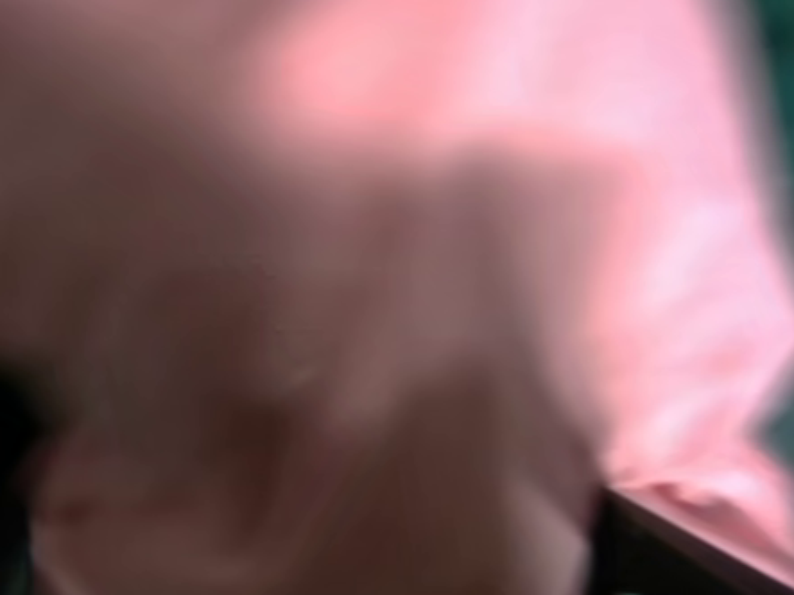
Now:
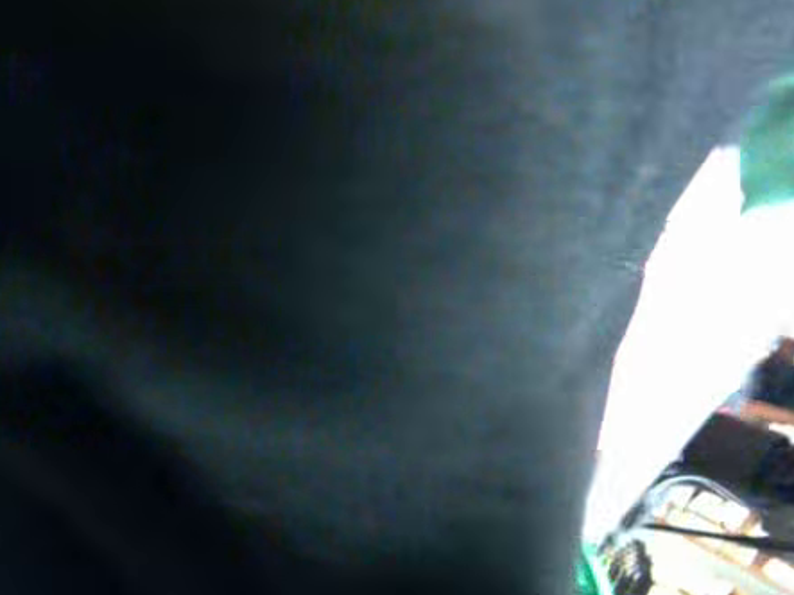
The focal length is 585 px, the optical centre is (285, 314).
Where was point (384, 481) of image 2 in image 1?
moved
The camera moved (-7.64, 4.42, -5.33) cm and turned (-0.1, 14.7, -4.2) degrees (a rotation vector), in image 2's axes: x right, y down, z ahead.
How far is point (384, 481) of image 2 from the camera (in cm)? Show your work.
In image 1: it moved, so can't triangulate
Estimated depth ≈ 8.4 cm
